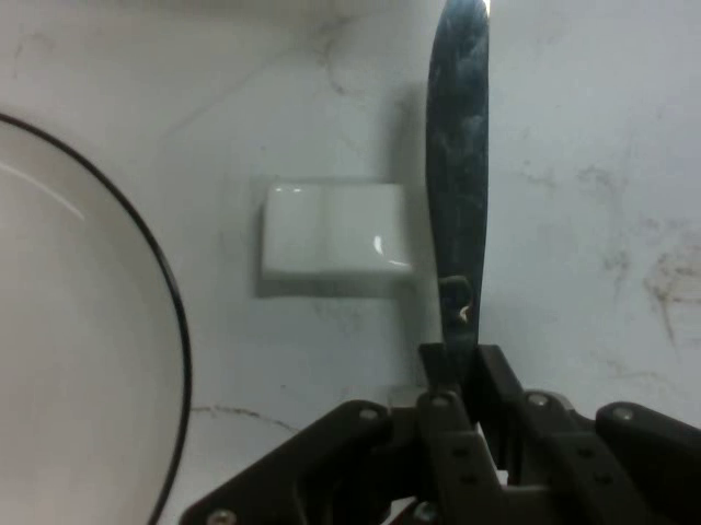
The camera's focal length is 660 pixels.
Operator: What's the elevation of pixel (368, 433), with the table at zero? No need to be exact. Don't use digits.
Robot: Three inches.
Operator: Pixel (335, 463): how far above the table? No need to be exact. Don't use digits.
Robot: Four inches.
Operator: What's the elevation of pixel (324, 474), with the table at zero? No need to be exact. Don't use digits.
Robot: Four inches.
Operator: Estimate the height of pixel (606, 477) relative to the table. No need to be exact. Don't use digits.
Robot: Four inches.
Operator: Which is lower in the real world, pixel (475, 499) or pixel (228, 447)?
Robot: Pixel (228, 447).
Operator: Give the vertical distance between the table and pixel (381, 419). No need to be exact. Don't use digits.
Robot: Three inches.
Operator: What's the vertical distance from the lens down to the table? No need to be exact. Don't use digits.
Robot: Eight inches.
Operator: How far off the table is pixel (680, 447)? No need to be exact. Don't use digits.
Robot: Four inches.
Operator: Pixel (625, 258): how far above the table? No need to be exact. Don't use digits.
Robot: Zero inches.
